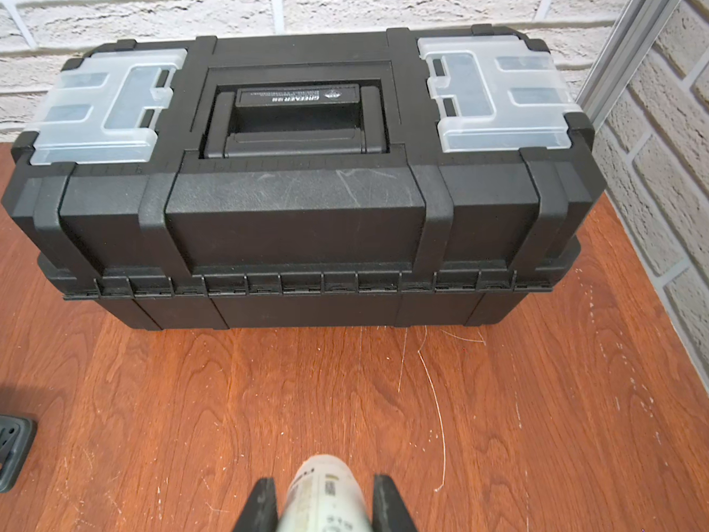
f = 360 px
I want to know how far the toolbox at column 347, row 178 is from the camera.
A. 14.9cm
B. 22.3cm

B

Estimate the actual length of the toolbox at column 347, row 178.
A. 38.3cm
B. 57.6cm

A

